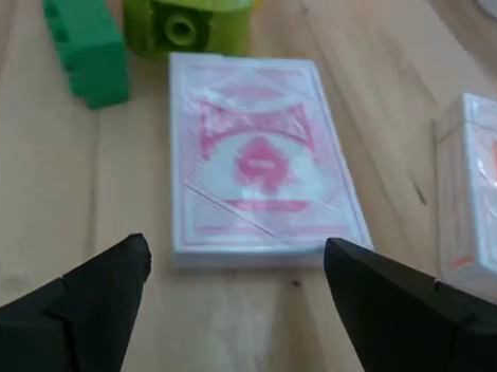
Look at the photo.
<question>If the lime block @ (187, 21) and the green block @ (87, 48) were packed in a box in reverse order from how the photo shows them, which side would the lime block @ (187, 21) be on, right or left?</question>
<answer>left</answer>
<question>To tow the green block @ (87, 48) over to the pink-and-white card pack @ (257, 159), which way should the robot drag it, left or right?</question>
<answer>right</answer>
<question>In standard image coordinates, where y grows downward, which of the pink-and-white card pack @ (257, 159) or the lime block @ (187, 21) has the smaller y value?</question>
<answer>the lime block</answer>
<question>If a banner gradually covered the image from the top down, which of the pink-and-white card pack @ (257, 159) or the green block @ (87, 48) would be hidden first?</question>
<answer>the green block</answer>
